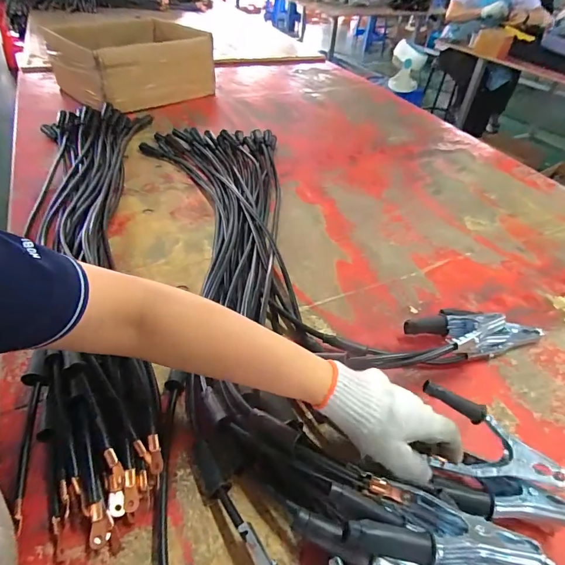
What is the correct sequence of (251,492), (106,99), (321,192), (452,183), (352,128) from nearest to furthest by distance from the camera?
(251,492) < (321,192) < (452,183) < (106,99) < (352,128)

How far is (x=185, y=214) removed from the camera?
31.10 inches

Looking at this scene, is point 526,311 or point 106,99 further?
point 106,99

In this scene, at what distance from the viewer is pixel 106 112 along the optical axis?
42.21 inches

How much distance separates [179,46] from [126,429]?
117.4 cm

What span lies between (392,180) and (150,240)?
0.60 metres

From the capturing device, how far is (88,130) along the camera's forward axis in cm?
101.1

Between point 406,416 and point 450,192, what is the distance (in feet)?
2.49

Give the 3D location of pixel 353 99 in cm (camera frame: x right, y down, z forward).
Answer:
(26.5, -68.5, 145.4)

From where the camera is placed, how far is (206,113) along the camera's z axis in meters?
1.28

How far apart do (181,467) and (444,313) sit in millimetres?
401

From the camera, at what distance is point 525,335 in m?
0.57

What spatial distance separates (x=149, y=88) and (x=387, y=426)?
123.0 centimetres

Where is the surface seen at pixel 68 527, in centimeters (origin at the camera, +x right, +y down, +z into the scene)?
(-20.2, 23.1, 36.7)

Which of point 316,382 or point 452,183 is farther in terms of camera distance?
point 452,183

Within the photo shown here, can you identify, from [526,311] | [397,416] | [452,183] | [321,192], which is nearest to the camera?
[397,416]

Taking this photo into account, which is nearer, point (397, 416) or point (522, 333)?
point (397, 416)

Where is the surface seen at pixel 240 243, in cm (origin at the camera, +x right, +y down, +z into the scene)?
(-7.6, -7.1, 70.2)

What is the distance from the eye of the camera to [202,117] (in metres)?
1.27

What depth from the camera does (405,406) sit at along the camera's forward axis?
0.36m

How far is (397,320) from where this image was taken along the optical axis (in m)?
0.60

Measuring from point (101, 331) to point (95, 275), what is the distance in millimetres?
48

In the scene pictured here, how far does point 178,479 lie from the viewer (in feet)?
1.33
